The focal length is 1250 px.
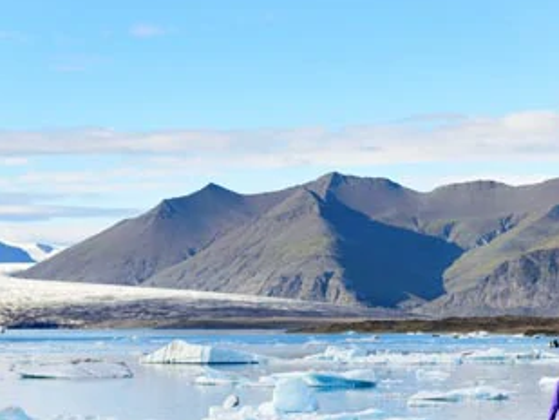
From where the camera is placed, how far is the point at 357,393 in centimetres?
6391

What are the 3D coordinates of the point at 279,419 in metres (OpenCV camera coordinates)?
(0.00, 7.86, 46.75)

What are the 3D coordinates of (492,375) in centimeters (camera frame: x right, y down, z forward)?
(1324, 1027, 7703)

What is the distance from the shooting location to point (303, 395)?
170 feet

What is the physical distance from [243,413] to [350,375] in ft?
72.6

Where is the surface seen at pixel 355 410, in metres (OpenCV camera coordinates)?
(3.33, 8.76, 54.44)

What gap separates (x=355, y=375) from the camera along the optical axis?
6899cm

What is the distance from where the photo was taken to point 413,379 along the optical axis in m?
74.8

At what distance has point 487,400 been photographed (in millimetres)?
56686

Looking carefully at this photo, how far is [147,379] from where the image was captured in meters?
78.6

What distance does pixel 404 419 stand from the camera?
44.6 metres

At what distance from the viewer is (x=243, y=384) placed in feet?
231

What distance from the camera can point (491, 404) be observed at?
54847 millimetres
